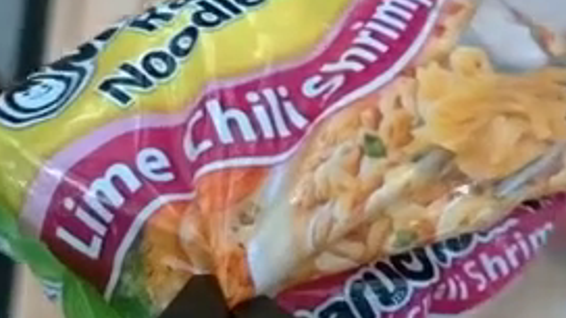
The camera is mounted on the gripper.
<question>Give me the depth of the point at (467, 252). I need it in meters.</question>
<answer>I'd estimate 0.141 meters.</answer>
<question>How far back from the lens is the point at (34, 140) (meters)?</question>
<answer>It's roughly 0.112 meters from the lens.</answer>
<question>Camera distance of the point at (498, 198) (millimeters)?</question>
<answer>The point at (498, 198) sits about 134 millimeters away.</answer>
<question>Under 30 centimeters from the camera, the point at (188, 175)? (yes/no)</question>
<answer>Yes.</answer>
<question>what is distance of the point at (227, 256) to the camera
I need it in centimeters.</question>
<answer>Roughly 10.7 centimeters.</answer>
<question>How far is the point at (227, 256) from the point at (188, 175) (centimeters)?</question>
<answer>Just about 1.6 centimeters.</answer>
